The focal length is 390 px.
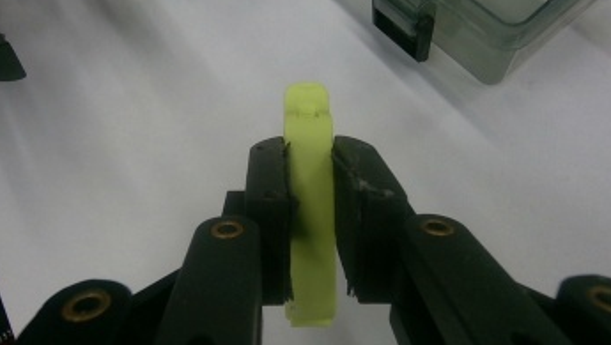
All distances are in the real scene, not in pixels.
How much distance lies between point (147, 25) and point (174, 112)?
0.185ft

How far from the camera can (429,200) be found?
143mm

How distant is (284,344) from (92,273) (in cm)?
10.0

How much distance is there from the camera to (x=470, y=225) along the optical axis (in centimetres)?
13.7

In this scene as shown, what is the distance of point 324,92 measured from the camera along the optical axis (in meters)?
0.099

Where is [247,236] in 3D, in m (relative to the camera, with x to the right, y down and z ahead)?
(-0.011, 0.011, 0.069)

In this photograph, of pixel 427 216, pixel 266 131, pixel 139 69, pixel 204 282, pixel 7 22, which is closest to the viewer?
pixel 204 282

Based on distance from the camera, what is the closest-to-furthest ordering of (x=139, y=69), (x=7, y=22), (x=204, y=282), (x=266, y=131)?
(x=204, y=282)
(x=266, y=131)
(x=139, y=69)
(x=7, y=22)

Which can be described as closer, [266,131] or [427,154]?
[427,154]

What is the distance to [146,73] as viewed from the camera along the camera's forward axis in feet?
0.638

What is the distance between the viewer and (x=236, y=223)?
0.072 m

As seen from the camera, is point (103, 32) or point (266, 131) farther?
point (103, 32)

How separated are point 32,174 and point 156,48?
98mm

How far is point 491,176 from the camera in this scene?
0.139m

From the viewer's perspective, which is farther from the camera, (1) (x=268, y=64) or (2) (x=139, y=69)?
(2) (x=139, y=69)

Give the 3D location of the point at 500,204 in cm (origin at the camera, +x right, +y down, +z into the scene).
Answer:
(6.7, 1.1, 13.6)

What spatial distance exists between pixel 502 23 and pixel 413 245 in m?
0.074

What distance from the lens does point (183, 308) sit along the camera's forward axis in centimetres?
5.2

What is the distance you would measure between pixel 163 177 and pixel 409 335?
5.49 inches

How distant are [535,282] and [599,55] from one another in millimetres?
81

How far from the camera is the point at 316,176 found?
0.093m

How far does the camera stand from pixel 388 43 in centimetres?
16.1

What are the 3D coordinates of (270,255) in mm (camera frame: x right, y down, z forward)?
(-7, 16, 75)
